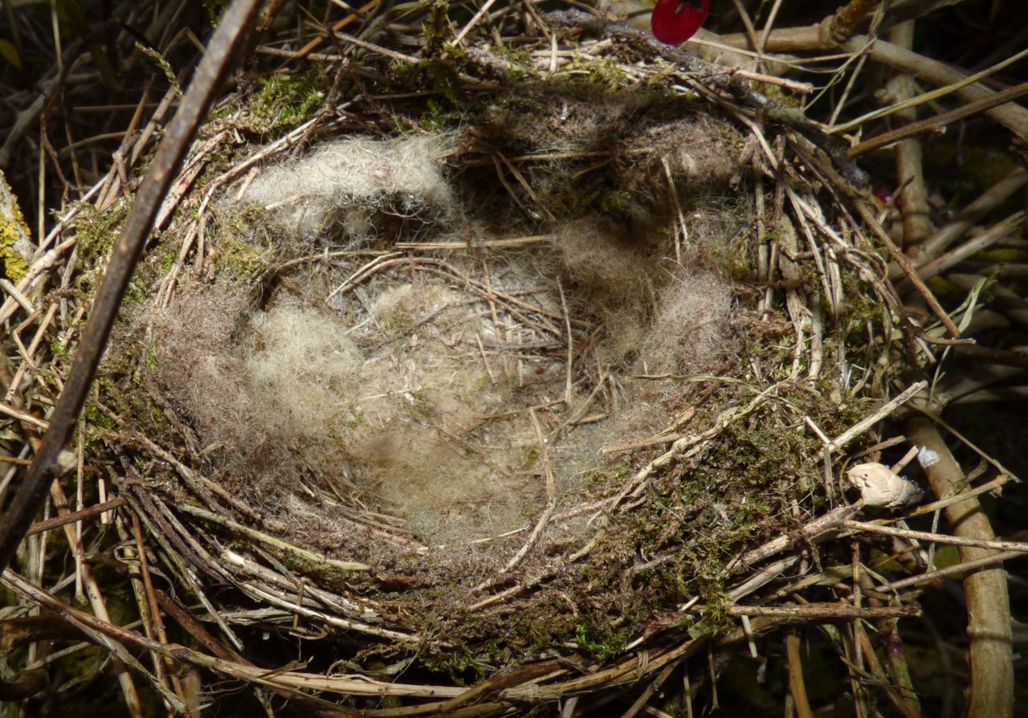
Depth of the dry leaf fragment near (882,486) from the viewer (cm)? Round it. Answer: About 12 cm from the camera.
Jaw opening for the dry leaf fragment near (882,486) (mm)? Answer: Around 6 mm across.
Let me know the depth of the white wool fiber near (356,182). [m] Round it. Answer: Its depth is about 0.15 m.
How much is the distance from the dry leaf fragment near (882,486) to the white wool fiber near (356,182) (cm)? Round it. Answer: About 10 cm, straight-line.
